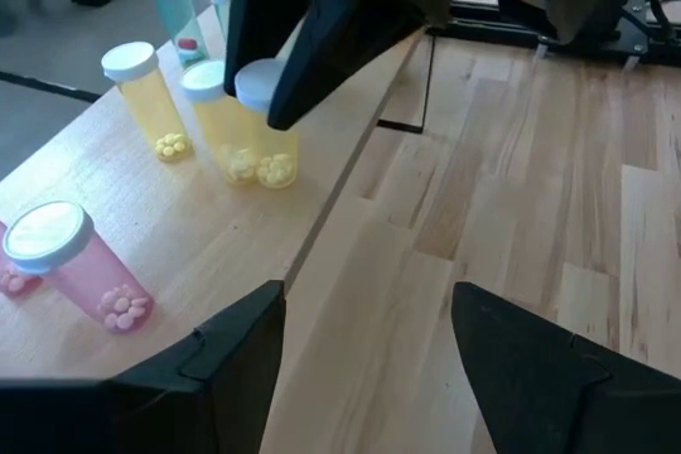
Query: If the photo is trimmed a little at a time from the top, which of the yellow medicine bottle at (130,63) or the pink bottle at (54,246) gets cut off first?
Result: The yellow medicine bottle
Query: In the camera image, which way should you move to go from the pink bottle at (54,246) toward the cap at (259,75), left or right?
Result: Right
Query: If the pink bottle at (54,246) gets picked up only if it is not closer to the camera than the yellow medicine bottle at (130,63), does the pink bottle at (54,246) get picked up?
Result: No
Query: Pick the item nearer the photo's left edge: the cap at (259,75) or the yellow medicine bottle at (130,63)?
Result: The yellow medicine bottle
Query: Suppose two grippers wait at opposite side edges of the image. Which one, right or left, has the shorter reach to the pink bottle at (54,246)?
Result: Left
